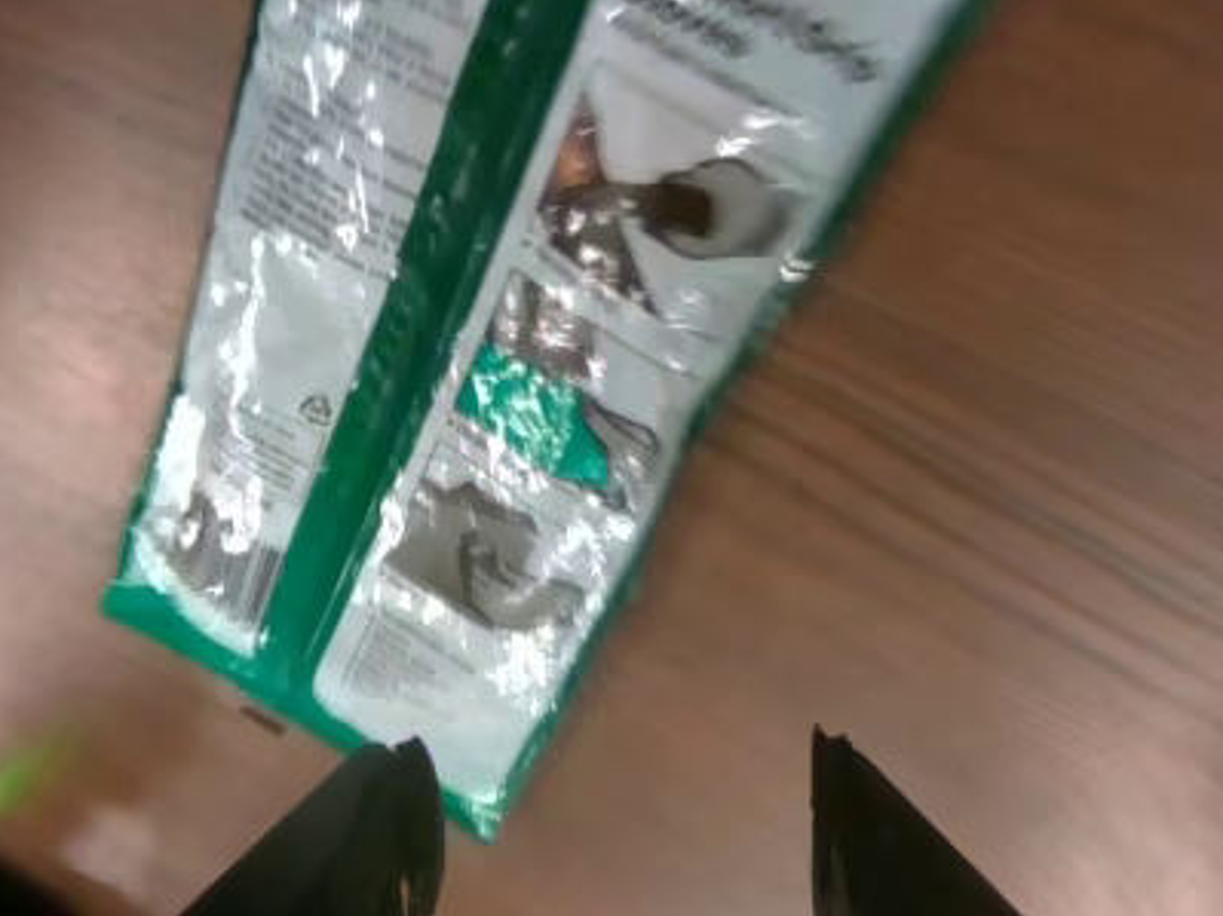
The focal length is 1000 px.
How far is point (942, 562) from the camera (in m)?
0.224
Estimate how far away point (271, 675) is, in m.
0.289
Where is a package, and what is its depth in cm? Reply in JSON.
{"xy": [583, 87], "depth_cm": 20.1}
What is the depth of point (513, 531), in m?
0.242
